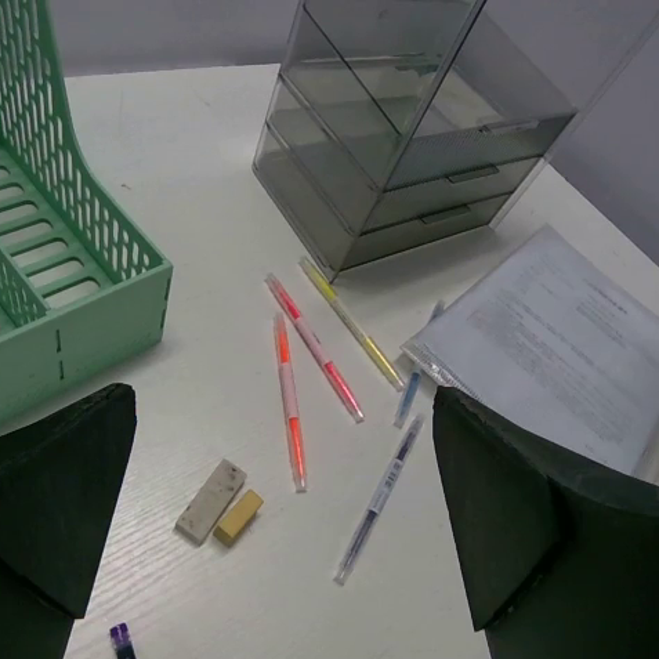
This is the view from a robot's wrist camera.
Query: Which of the orange pen at (285, 366) or the blue pen at (391, 475) could be slid left, as the camera sees it, without getting any closer to the other?
Result: The orange pen.
Query: If a scanner read this picture from top to bottom, which of the red pen at (278, 290) or the yellow eraser would get scanned last?
Result: The yellow eraser.
Query: Suppose a coordinate system puts the blue pen at (391, 475) at a higher x than the yellow eraser. Toward which image side, right or left, does x increase?
Result: Right.
Query: Suppose the image is a map with north at the top. Is the orange pen at (285, 366) north of the yellow eraser?
Result: Yes.
